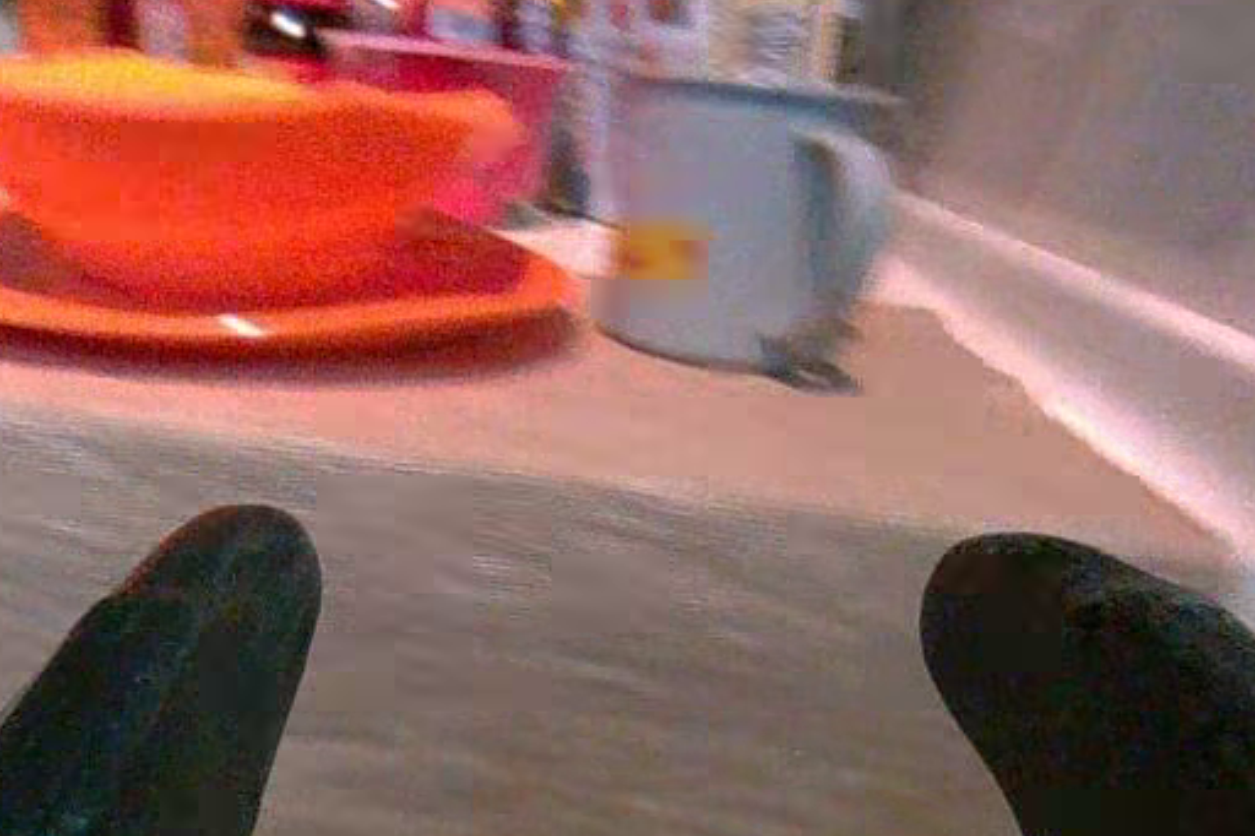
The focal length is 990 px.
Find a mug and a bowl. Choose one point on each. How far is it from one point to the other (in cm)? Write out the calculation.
Mug: pixel (751, 190), depth ≈ 26.7 cm
Bowl: pixel (194, 185), depth ≈ 23.9 cm
Gap across the image ≈ 14.1 cm
Depth gap = 26.7 − 23.9 = 2.8 cm
Distance = √(gap across the image² + depth gap²) = √(14.1² + 2.8²) = 14.4 cm
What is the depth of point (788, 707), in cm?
21.8
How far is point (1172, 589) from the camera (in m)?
0.079
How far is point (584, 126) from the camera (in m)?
0.552
